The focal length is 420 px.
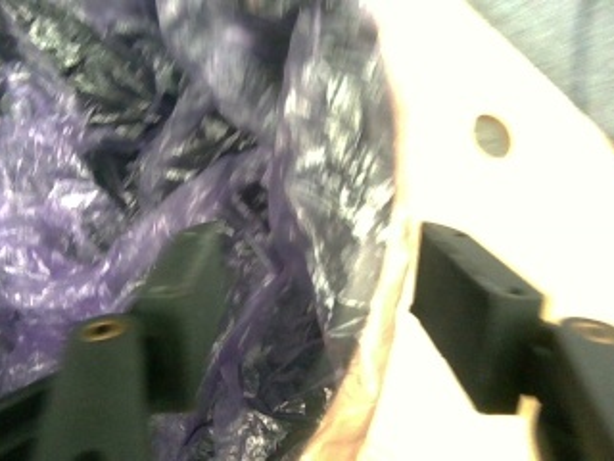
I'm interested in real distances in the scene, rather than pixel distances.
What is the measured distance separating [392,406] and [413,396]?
0.81 inches

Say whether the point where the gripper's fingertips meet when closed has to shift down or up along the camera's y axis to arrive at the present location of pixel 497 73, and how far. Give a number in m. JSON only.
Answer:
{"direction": "up", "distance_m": 0.166}

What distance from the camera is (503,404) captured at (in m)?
0.079

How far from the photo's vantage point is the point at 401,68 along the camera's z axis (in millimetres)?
415

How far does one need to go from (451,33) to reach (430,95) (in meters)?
0.074

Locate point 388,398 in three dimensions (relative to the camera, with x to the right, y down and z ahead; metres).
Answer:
(0.070, 0.145, 0.364)

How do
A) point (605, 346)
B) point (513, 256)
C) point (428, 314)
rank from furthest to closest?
1. point (513, 256)
2. point (428, 314)
3. point (605, 346)

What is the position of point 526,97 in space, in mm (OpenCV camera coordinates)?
(223, -136, 437)

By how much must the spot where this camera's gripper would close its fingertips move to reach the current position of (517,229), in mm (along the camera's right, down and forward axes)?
(199, -7, 299)

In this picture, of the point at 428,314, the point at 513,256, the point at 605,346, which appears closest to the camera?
the point at 605,346

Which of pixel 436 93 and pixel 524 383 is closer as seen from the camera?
pixel 524 383

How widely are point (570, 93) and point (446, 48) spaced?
3.539ft

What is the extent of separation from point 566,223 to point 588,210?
0.094ft

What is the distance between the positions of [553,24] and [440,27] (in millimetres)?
1147

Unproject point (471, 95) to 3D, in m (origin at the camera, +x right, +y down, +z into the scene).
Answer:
(0.163, -0.135, 0.425)

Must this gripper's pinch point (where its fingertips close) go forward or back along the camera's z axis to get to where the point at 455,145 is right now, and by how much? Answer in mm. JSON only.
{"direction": "forward", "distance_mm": 300}

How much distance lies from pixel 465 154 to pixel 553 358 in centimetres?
37.5

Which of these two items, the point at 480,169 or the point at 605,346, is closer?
the point at 605,346

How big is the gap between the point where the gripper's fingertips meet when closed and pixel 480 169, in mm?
350

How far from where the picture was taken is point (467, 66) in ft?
1.409

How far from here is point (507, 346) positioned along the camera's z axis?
0.075 m

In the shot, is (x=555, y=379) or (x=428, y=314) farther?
(x=428, y=314)

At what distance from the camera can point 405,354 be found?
1.220 ft

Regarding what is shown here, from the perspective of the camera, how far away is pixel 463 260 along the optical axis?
8.6cm

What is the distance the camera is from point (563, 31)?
51.39 inches

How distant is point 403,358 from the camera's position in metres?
0.371

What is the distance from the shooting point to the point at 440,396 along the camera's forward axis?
372 millimetres
